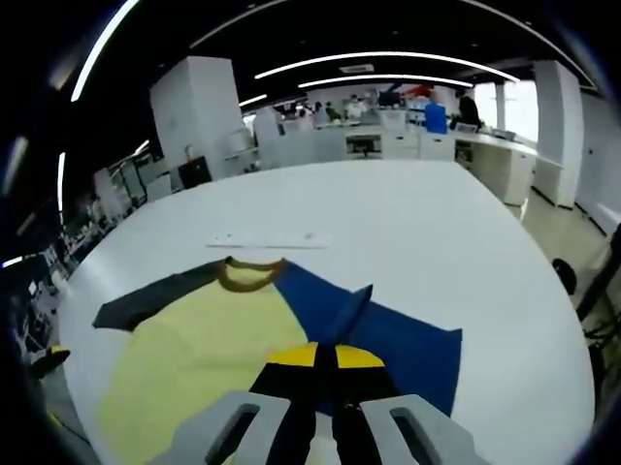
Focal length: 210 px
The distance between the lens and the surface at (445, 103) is 338 cm.
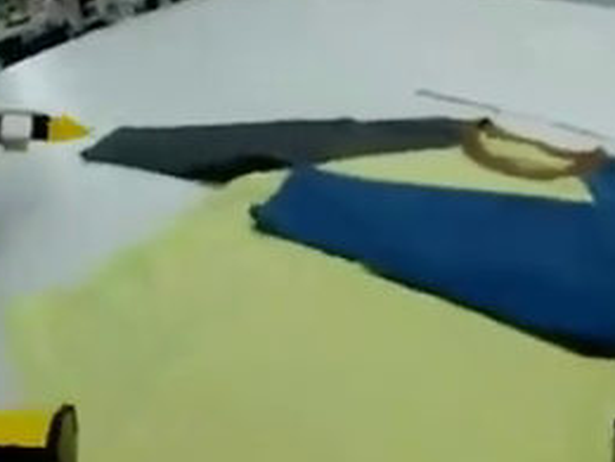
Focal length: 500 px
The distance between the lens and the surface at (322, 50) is 78 cm.
